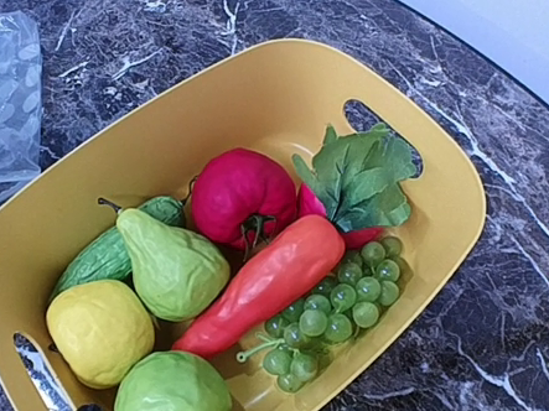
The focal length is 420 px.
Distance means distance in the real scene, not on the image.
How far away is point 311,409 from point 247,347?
0.122 meters

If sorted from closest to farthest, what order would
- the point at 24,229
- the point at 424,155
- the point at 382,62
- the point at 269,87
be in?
the point at 24,229 < the point at 424,155 < the point at 269,87 < the point at 382,62

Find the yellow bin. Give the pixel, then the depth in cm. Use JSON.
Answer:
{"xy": [208, 102], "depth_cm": 30.7}

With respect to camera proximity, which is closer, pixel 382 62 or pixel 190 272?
pixel 190 272

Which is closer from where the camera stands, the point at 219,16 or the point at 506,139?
the point at 506,139

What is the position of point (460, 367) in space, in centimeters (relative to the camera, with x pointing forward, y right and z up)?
(31.4, 15.7, -13.1)

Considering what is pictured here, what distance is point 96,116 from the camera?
0.415 metres

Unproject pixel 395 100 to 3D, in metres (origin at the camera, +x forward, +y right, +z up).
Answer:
(0.292, 0.088, 0.075)

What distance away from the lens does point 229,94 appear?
0.316 meters

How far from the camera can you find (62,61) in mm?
456

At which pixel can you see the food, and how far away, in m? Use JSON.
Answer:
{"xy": [263, 275], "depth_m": 0.277}

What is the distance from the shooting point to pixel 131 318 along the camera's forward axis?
10.17 inches

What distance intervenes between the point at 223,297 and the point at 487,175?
0.968 ft

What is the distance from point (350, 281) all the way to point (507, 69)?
0.399m

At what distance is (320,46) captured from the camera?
305 mm

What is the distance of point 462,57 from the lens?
0.480 m

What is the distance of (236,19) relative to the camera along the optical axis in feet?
1.613

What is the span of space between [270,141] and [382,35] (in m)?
0.228

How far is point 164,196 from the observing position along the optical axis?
332mm
